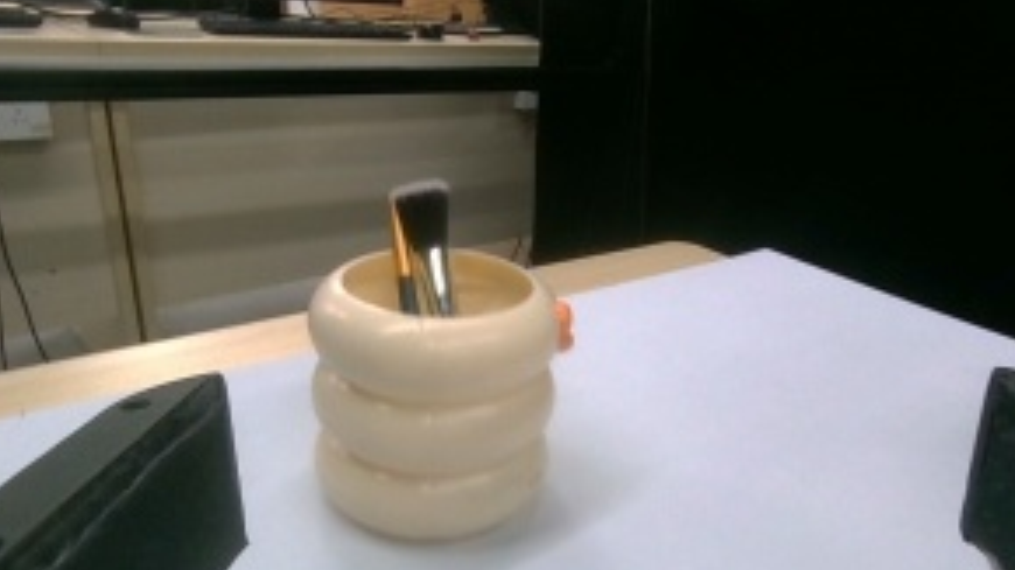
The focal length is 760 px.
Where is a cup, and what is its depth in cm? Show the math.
Pixel: (435, 386)
Opposite edges: (312, 399), (550, 389)
Apparent size = √((550 - 312)² + (399 - 389)²) = 238 px
Actual size ≈ 9.5 cm
Depth = focal length × actual size / apparent size = 760 × 9.5 / 238 = 30.3 cm
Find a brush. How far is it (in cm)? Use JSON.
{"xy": [418, 201], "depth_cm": 32.8}
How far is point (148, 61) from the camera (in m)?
1.02
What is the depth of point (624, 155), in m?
1.57
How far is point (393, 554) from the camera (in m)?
0.31
